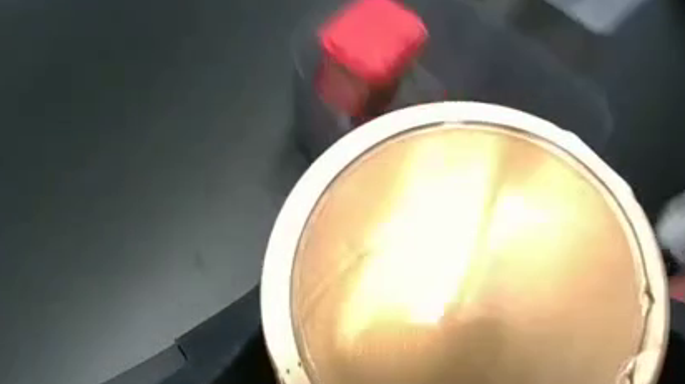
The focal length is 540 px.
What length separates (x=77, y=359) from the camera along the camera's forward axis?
308mm

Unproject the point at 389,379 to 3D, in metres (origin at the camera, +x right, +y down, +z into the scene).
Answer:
(0.007, 0.026, 0.073)

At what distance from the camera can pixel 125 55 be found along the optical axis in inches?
15.81

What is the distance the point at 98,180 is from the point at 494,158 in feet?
1.076

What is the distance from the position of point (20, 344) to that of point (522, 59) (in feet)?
1.180

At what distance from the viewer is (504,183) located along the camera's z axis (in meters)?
0.079

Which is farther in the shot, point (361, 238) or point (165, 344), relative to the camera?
point (165, 344)

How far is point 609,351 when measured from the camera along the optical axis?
0.069 meters

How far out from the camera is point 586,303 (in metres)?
0.073

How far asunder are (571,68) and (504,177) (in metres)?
0.471

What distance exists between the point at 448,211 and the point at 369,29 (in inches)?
11.02

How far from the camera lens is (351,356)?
0.075 m

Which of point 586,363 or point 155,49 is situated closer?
point 586,363

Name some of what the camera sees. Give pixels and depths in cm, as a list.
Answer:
- round tan lid (466,278): 7.7 cm

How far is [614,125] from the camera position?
47.4 cm

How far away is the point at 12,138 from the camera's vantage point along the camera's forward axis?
14.11 inches

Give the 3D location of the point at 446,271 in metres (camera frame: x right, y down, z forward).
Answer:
(0.015, 0.012, 0.078)

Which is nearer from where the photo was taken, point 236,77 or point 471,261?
point 471,261
